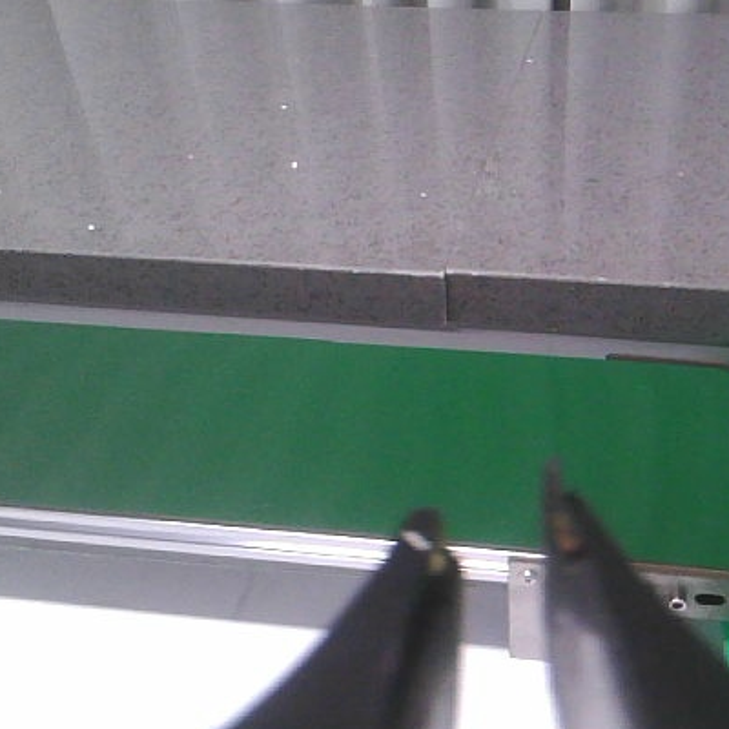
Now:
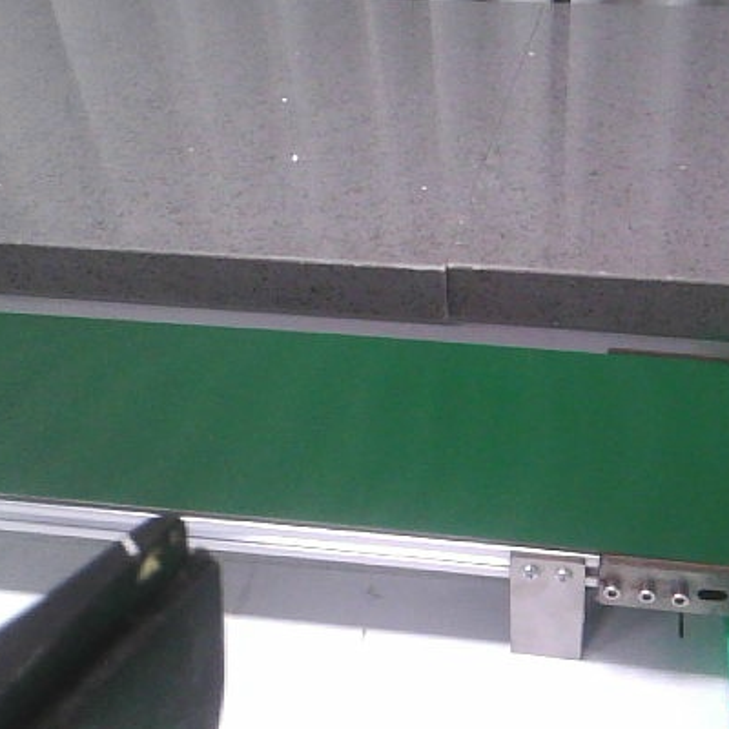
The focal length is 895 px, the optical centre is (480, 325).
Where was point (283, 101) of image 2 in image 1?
[282, 108]
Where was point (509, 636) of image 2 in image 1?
[508, 641]
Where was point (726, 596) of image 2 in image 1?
[723, 601]
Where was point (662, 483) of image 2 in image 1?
[660, 489]
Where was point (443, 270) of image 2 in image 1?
[442, 276]
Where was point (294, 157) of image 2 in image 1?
[293, 164]
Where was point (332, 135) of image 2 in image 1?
[331, 142]
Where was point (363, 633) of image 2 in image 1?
hidden
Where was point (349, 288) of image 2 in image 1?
[348, 295]
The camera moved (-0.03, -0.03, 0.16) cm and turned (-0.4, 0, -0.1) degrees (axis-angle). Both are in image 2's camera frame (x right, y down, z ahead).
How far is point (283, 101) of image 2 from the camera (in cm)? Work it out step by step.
In image 1: (282, 108)
Lens distortion: small
With the camera's turn undone = (282, 108) rotated by (0.4, 0, 0.1) degrees = (282, 101)
Disparity in x = 282 - 283 = -1 px, too small to triangulate
Estimated depth ≈ 80.4 cm
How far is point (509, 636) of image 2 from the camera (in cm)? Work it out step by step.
In image 1: (508, 641)
Lens distortion: small
With the camera's turn undone = (508, 641) rotated by (0.4, 0, 0.1) degrees = (507, 634)
Disparity in x = 507 - 509 = -2 px, too small to triangulate
Estimated depth ≈ 44.0 cm
